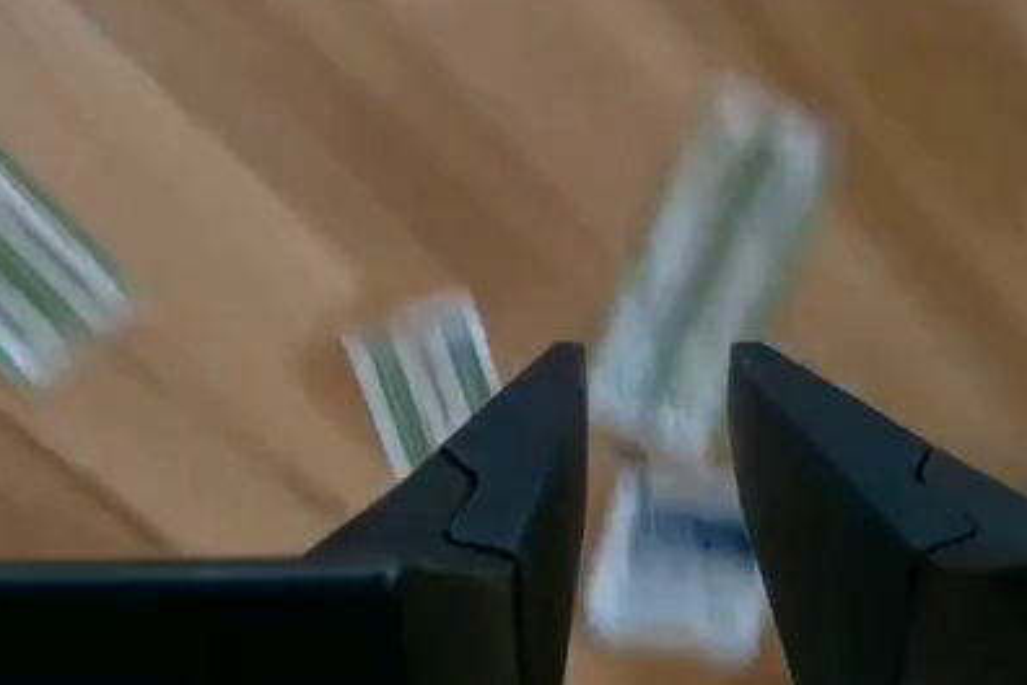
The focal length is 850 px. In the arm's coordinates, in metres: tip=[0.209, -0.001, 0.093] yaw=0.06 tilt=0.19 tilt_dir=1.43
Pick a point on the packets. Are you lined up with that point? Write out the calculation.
Packets: at (709, 268)
Where the gripper would land: (614, 230)
Error right in the image ~ 0.024 m
Error up in the image ~ -0.010 m
Image right, in the arm's axes = (cos(yaw), sin(yaw)) = (cos(0.06), sin(0.06)) = (0.998, 0.060)
Image up, in the arm's axes = (-sin(yaw), cos(yaw)) = (-0.060, 0.998)
Move = error right * image right + error up * image up = 0.024 * (0.998, 0.060) + (-0.010) * (-0.060, 0.998) = (0.025, -0.009) m
New position = tip + move = (0.209, -0.001) + (0.025, -0.009) = (0.234, -0.010) m
Length of the move = sqrt(0.025**2 + (-0.009)**2) = 0.027 m
Lined up (within 0.02 m)? 0.027 >= 0.02, so no
